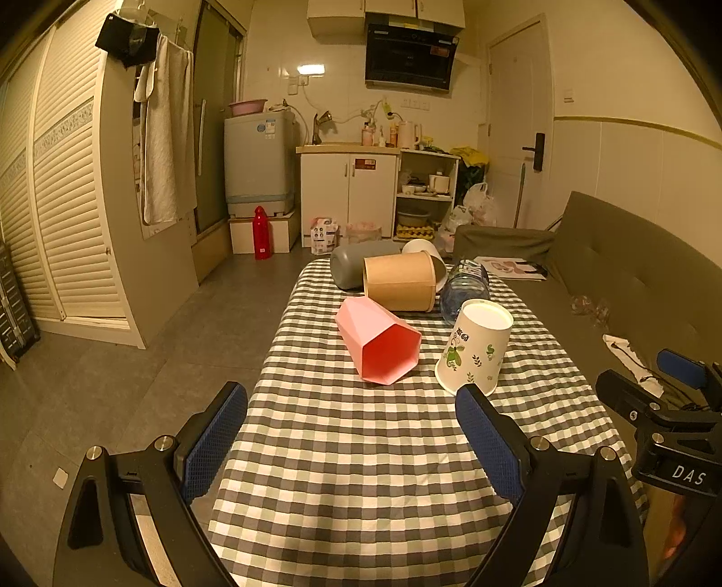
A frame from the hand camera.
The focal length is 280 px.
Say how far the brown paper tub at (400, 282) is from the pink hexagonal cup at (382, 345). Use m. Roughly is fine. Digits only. 0.12
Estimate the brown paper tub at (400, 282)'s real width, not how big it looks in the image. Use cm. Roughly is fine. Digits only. 9
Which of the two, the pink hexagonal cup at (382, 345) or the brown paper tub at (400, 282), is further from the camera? brown paper tub
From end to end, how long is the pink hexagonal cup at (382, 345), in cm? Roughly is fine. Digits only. 10
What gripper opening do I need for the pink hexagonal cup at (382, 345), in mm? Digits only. 60
